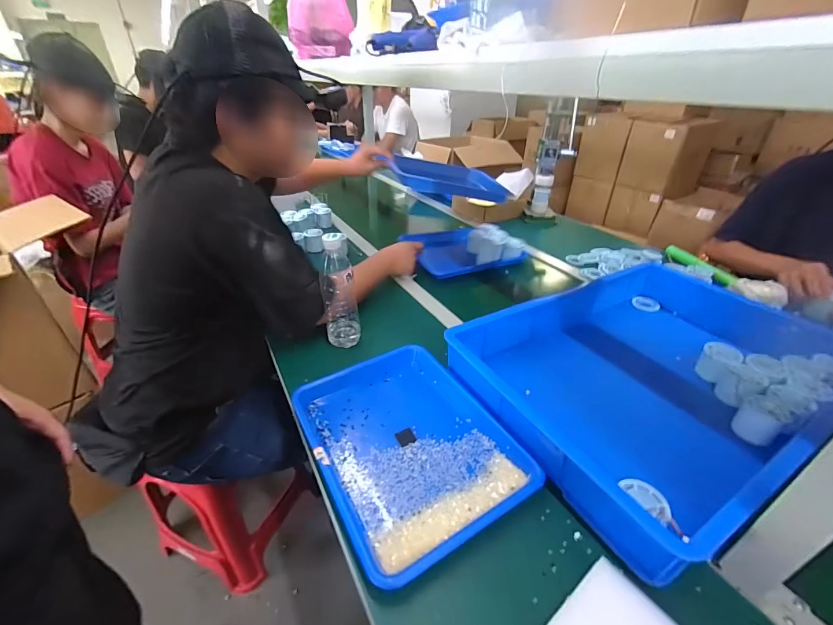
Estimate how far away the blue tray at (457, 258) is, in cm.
110.5
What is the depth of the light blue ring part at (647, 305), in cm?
86.4
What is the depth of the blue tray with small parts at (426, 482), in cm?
54.1
